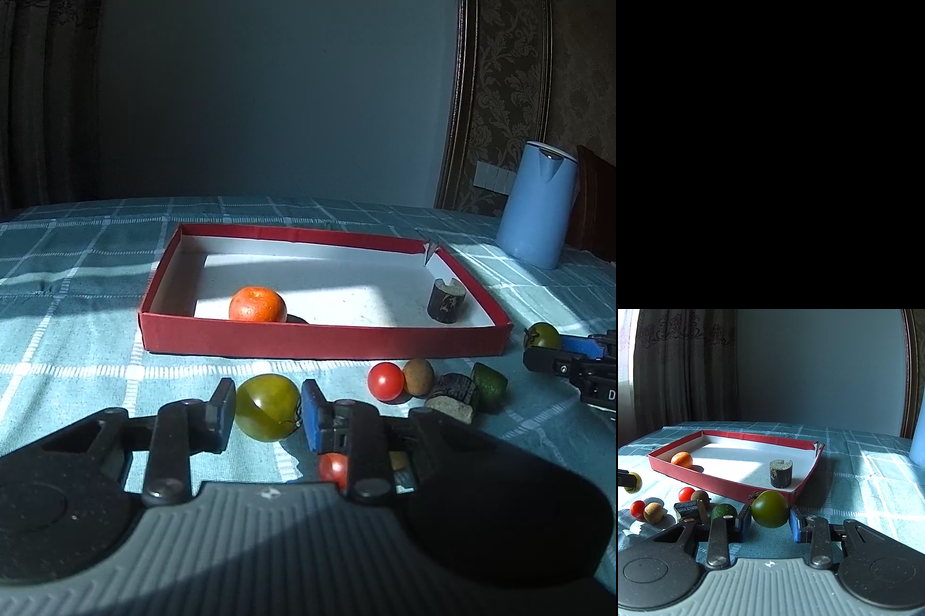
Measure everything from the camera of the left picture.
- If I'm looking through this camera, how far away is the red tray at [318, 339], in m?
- That's 0.250m.
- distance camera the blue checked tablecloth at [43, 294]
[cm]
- The depth is 27.5cm.
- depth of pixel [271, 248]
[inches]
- Approximately 15.8in.
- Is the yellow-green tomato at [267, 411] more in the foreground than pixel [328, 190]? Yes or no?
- yes
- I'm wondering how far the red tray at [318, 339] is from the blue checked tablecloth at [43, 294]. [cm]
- I'd say 26.8cm.
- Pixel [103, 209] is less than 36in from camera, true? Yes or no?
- yes
